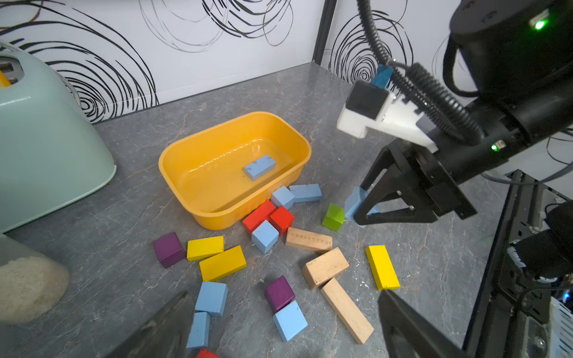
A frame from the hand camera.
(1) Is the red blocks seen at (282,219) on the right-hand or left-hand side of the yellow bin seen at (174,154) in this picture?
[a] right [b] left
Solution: [a] right
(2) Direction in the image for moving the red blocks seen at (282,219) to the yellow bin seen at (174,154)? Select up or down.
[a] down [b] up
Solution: [b] up
